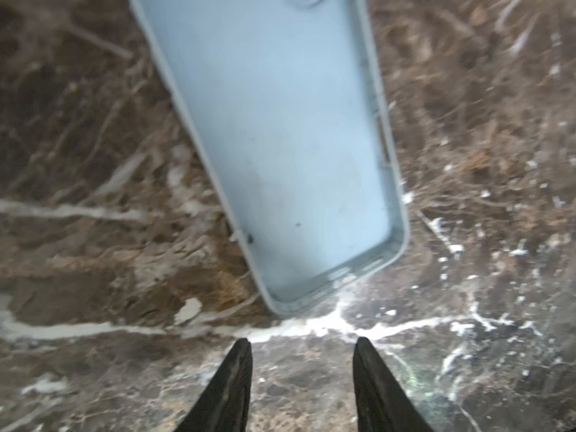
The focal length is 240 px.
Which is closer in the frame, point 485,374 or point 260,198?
point 260,198

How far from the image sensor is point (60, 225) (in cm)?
8.8

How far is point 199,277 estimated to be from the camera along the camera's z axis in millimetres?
103

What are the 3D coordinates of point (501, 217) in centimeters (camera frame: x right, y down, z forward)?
(13.3, 0.1, 14.3)

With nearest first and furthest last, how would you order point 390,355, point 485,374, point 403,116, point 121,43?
point 121,43
point 403,116
point 390,355
point 485,374

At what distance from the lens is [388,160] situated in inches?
4.56

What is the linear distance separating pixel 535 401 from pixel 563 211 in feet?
0.50

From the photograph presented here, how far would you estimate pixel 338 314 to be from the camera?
124mm

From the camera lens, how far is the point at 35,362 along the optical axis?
93mm

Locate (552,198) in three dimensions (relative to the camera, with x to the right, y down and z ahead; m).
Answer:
(0.177, -0.011, 0.152)

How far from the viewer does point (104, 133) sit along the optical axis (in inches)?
3.38

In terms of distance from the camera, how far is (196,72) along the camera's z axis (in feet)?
0.29

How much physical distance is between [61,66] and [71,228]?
49 millimetres

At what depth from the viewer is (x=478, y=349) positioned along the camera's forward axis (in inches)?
6.28

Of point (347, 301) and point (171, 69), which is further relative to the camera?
point (347, 301)

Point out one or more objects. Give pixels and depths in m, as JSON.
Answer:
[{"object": "desk", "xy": [71, 261], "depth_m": 0.090}]

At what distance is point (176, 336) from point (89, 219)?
0.05 meters

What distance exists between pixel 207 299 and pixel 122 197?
0.161 ft
